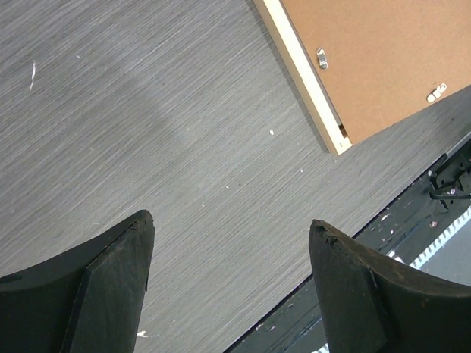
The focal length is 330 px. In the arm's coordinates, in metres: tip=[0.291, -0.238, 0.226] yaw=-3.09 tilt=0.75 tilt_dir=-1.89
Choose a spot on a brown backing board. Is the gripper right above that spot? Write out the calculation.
Brown backing board: pixel (403, 45)
Spot straight below the gripper: (170, 164)
Offset right in the picture ≈ 0.248 m
Offset up in the picture ≈ 0.126 m
Picture right, in the arm's axes = (cos(yaw), sin(yaw)) = (cos(-3.09), sin(-3.09)) = (-0.999, -0.052)
Picture up, in the arm's axes = (-sin(yaw), cos(yaw)) = (0.052, -0.999)
Move = offset right · picture right + offset up · picture up = 0.248 · (-0.999, -0.052) + 0.126 · (0.052, -0.999) = (-0.241, -0.139) m
Target = tip + move = (0.291, -0.238) + (-0.241, -0.139) = (0.050, -0.377) m
Length of the move = √((-0.241)² + (-0.139)²) = 0.278 m
Lined up (within 0.02 m)? 0.278 ≥ 0.02, so no
